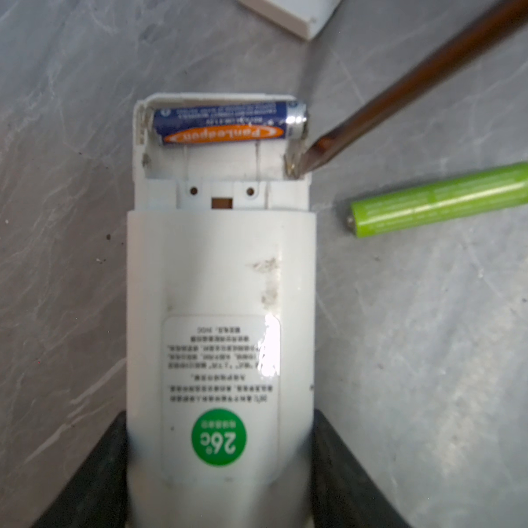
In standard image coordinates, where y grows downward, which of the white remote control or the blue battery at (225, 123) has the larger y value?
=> the white remote control
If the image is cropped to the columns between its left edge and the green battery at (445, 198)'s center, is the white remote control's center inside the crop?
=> yes
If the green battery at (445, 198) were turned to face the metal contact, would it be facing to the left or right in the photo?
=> left
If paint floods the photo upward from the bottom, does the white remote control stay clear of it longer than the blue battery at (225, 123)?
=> no
